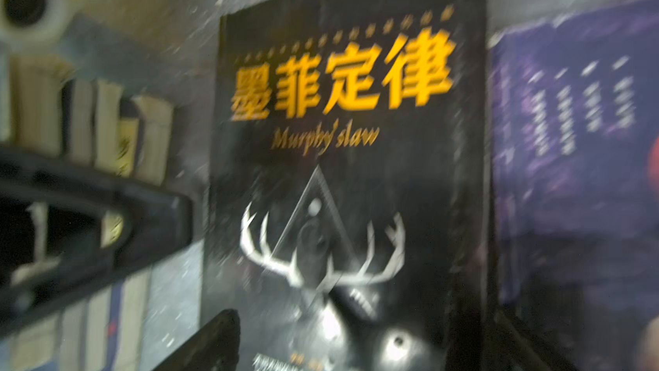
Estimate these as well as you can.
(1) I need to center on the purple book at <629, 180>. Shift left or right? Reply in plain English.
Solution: Should be right.
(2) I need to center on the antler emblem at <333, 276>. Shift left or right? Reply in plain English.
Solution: Should be left.
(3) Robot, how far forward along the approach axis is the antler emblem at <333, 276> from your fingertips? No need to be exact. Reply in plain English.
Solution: 1 inch.
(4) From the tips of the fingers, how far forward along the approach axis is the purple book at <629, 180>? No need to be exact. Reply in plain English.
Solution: Still 1 inch.
